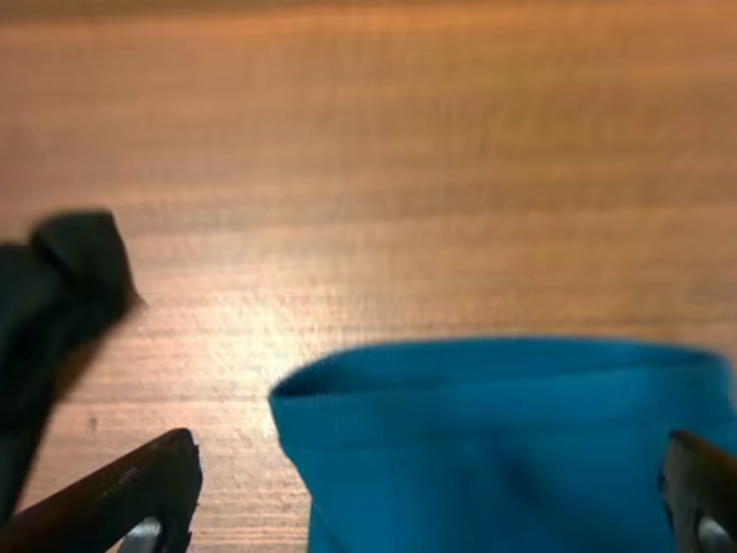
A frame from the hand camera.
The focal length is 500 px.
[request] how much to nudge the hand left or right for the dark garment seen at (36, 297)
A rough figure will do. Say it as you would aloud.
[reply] left by sixteen centimetres
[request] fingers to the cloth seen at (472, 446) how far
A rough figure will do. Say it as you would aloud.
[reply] eleven centimetres
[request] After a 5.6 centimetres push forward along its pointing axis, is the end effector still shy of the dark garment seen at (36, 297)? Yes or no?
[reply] yes
